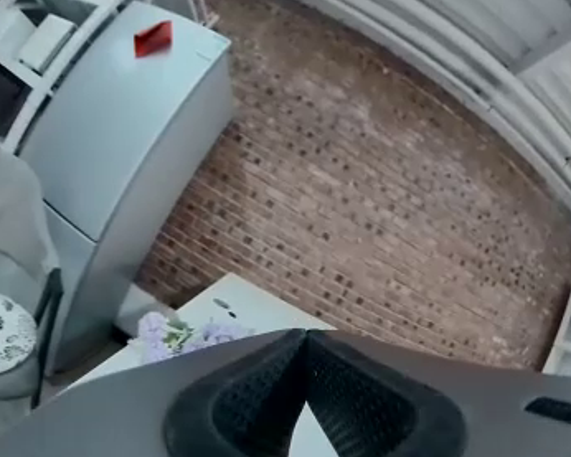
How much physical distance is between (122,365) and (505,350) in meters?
2.515

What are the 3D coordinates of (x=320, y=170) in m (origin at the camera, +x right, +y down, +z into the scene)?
(0.210, -0.345, 1.449)

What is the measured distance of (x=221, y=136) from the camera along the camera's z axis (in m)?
1.409

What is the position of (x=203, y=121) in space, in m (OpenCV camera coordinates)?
(-0.373, -0.477, 1.040)

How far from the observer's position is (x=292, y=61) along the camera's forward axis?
1444 millimetres

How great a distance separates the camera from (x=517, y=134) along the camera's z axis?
1.435 m

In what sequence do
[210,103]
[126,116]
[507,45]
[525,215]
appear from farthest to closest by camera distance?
[525,215]
[507,45]
[210,103]
[126,116]

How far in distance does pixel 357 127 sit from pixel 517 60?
1.444 meters

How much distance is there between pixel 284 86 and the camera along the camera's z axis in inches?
56.65

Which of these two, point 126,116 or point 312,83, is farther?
point 312,83

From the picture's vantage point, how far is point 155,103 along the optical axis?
76.4cm

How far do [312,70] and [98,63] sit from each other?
1.238 metres

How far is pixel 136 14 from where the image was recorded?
0.742 m

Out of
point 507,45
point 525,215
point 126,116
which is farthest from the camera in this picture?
point 525,215

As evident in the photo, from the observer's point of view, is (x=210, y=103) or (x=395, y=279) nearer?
(x=210, y=103)

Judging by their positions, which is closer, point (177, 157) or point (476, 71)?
point (177, 157)

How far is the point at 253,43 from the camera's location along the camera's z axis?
142.7cm

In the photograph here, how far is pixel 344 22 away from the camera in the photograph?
147.4 centimetres

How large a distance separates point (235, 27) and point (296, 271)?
66.75 inches

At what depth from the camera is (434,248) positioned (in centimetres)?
149.7

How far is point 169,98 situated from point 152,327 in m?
0.759

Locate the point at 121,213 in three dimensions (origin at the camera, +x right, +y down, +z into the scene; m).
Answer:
(-0.596, -0.045, 0.826)

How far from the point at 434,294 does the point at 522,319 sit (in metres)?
1.055
